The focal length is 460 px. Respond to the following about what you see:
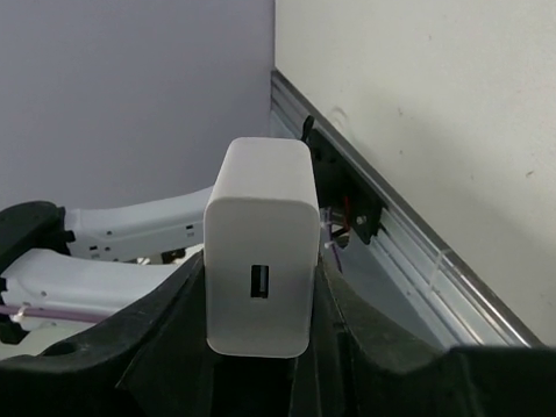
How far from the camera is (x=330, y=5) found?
549mm

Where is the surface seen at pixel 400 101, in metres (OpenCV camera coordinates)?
(0.121, -0.105, 0.447)

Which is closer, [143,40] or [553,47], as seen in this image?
[553,47]

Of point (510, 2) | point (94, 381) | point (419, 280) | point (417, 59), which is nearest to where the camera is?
point (94, 381)

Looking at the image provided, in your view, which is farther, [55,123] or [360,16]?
[55,123]

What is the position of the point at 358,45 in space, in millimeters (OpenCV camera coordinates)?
(89, -181, 502)

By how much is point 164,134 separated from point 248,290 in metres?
0.722

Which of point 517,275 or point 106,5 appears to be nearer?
point 517,275

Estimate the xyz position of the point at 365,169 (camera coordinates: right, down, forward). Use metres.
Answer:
(0.104, -0.047, 0.540)

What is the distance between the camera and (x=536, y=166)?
305 mm

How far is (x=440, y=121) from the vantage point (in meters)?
0.394

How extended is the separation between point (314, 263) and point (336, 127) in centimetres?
49.9

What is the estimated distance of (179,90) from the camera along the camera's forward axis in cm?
77.3

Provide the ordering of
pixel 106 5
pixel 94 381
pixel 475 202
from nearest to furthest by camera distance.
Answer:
pixel 94 381, pixel 475 202, pixel 106 5

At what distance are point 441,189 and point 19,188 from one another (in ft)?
2.266

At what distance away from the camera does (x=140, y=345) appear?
76mm

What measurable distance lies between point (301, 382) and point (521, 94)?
242 millimetres

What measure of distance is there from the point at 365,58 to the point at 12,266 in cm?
40.9

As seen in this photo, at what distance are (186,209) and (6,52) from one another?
1.306 ft

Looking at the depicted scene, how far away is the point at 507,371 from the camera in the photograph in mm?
32

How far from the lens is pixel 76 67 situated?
698 millimetres

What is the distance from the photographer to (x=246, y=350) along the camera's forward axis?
0.138m

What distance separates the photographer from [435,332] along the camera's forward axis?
0.462 m
